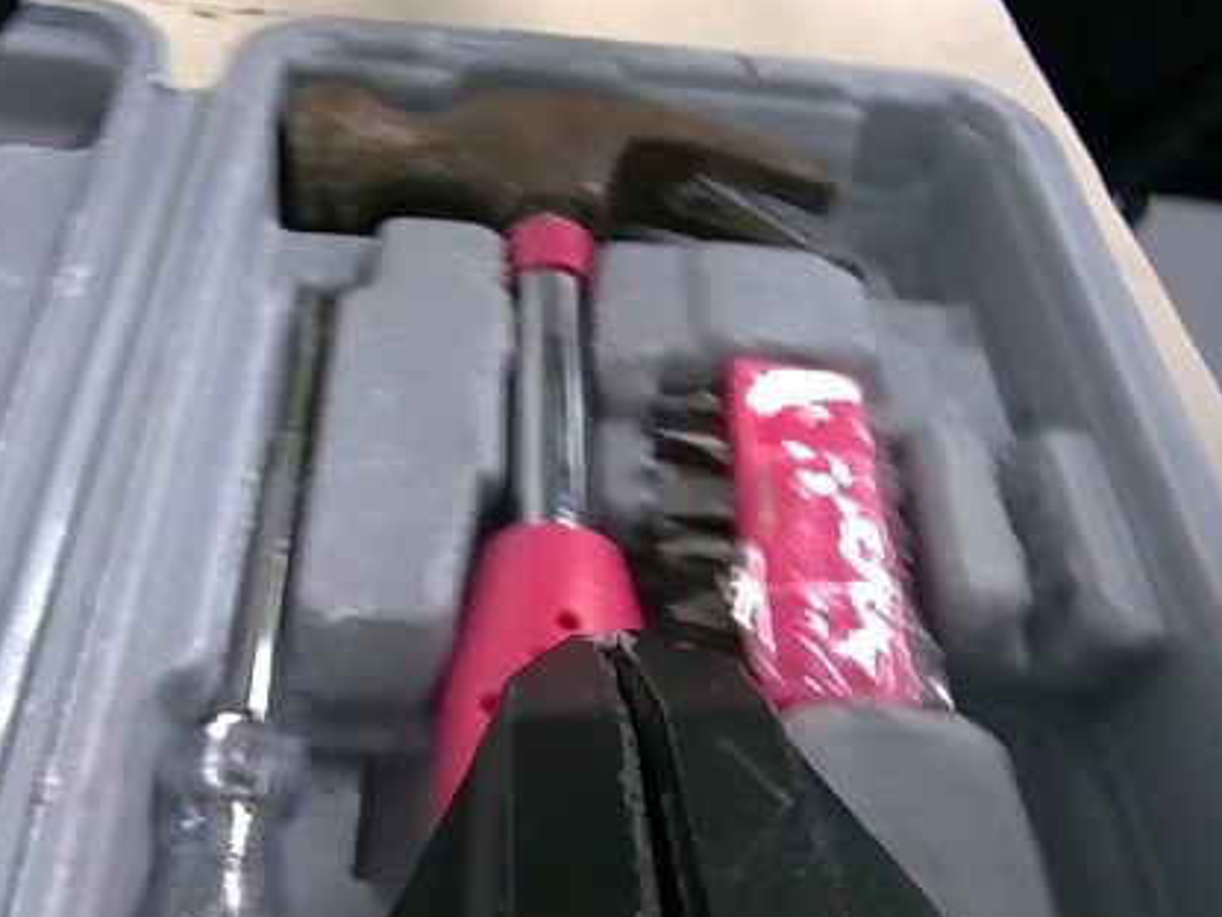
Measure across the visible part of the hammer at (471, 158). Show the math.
Physical size ≈ 7.4 cm
Edge pixels: (286, 158), (809, 158)
Size in pixels = 809 - 286 = 523 px
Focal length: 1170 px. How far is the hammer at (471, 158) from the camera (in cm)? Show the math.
Depth = focal length · physical size / size in pixels = 1170 · 7.4 / 523 = 16.6 cm
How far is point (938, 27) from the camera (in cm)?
22.6
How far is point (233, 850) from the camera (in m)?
0.102
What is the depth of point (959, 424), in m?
0.140
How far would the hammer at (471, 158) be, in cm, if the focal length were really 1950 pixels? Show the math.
Depth = focal length · physical size / size in pixels = 1950 · 7.4 / 523 = 27.6 cm
